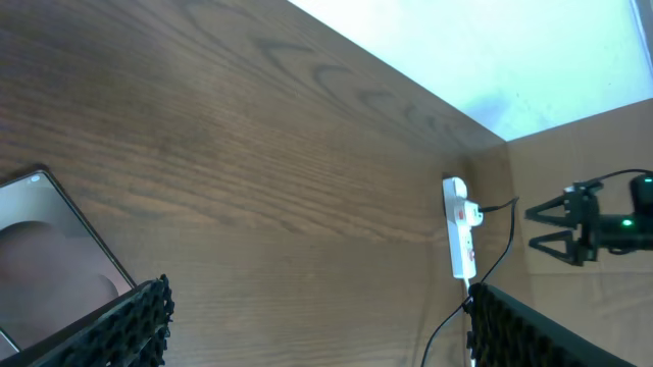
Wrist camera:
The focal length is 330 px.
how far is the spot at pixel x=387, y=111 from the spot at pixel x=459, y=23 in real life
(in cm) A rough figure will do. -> About 19cm
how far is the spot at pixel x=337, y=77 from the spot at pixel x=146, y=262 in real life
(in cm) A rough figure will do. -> About 39cm
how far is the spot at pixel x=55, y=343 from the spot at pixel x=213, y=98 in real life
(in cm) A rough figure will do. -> About 36cm
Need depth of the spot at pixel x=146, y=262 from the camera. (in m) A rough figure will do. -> About 0.30m
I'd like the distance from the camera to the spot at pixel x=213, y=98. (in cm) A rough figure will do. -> About 38cm
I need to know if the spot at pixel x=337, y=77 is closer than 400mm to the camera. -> No
